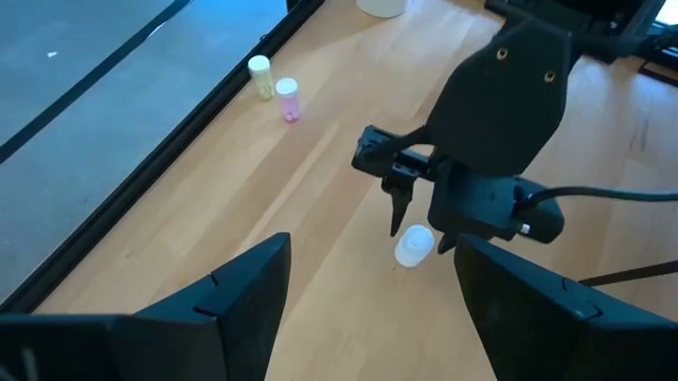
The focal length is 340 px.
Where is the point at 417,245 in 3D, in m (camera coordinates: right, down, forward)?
(0.077, 0.052, 0.348)

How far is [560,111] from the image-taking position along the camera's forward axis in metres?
0.164

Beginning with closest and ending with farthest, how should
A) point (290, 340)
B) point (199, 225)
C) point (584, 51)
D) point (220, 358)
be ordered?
point (220, 358) < point (584, 51) < point (290, 340) < point (199, 225)

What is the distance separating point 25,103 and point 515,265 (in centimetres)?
216.7

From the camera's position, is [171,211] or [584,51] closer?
[584,51]

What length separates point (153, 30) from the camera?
181.8cm

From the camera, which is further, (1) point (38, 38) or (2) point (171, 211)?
(1) point (38, 38)

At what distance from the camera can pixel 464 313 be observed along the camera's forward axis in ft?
1.248

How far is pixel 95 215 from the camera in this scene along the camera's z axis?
1.326 feet

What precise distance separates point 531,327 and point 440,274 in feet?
1.127

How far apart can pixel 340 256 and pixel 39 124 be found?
1817mm

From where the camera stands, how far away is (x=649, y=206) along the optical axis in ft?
1.444

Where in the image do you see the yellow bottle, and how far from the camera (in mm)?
(260, 76), 459 mm

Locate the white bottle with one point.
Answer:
[413,246]

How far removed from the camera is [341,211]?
43.1 cm

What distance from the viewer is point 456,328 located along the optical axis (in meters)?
0.374

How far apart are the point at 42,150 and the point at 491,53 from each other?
188.9 centimetres

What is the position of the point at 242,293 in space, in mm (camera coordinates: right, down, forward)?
(-21, 20, 70)

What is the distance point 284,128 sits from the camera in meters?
0.482
